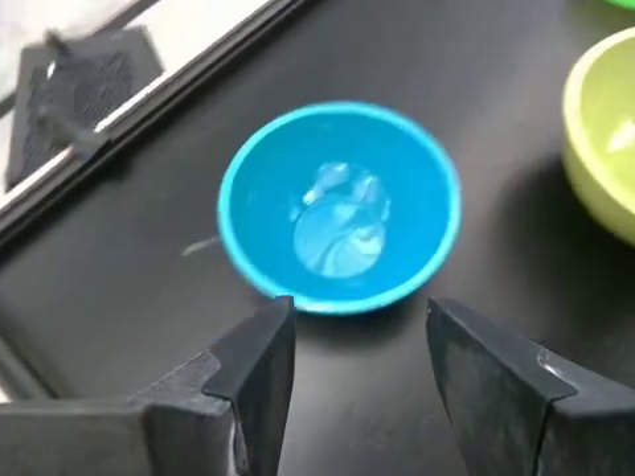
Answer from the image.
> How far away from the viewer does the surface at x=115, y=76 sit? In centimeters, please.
about 77.4 centimeters
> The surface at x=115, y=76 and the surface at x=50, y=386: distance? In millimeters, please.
about 642 millimeters
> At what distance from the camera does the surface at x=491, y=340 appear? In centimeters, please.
about 7.8 centimeters
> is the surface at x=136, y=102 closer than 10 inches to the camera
no
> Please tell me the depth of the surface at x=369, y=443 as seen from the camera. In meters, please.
about 0.279 meters
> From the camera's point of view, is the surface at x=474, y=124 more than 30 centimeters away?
yes
